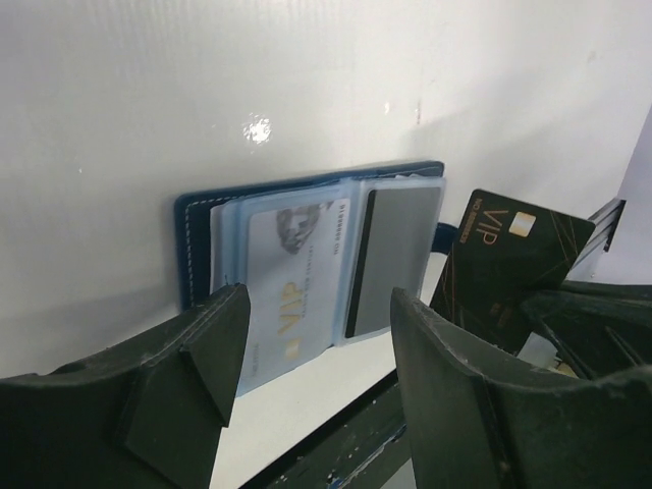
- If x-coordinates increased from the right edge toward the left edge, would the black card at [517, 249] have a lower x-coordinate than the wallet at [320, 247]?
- yes
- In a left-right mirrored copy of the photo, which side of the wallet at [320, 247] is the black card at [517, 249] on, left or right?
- left
